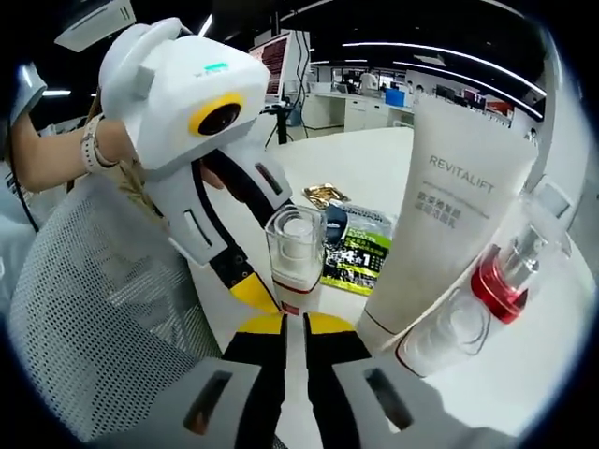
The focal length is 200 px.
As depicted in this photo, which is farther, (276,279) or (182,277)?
(182,277)

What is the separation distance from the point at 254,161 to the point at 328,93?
3767 mm

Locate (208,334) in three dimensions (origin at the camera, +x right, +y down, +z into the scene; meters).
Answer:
(-0.091, 0.113, 0.165)

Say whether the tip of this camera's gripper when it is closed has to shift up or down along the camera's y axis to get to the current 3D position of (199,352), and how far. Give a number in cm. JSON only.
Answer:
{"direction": "down", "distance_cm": 7.1}

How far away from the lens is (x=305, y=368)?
0.137 m

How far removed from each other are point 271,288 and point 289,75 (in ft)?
14.101

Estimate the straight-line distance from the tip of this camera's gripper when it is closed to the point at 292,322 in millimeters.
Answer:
61

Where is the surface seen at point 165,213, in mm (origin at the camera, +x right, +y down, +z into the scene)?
(-77, -6, 97)

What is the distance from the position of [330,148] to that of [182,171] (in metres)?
0.504

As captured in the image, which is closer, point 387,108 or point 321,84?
point 387,108

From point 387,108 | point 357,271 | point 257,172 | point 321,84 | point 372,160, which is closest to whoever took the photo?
point 257,172

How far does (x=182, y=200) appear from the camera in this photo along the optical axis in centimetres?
10.3

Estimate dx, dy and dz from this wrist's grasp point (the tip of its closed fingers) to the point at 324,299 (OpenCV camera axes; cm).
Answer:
(1.6, 2.2, 6.3)

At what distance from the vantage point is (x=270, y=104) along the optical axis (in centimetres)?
48.4

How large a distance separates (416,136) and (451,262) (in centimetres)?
6.1

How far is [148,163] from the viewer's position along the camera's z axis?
7.1 centimetres

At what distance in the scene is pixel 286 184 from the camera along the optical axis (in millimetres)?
143

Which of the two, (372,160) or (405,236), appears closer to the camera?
(405,236)

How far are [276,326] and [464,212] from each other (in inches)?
4.07

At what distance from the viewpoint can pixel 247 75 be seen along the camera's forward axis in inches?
2.49

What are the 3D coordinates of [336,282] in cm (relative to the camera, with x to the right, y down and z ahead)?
(4.2, 6.2, 20.4)

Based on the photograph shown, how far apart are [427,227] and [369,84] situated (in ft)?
14.953

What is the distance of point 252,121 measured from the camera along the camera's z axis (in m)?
0.109

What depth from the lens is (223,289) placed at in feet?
0.662

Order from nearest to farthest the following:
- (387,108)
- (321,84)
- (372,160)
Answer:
(372,160), (387,108), (321,84)

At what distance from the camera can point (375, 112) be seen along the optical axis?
216.6 centimetres

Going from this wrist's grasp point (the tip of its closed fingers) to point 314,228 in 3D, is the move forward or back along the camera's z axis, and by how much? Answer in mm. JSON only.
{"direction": "back", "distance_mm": 29}
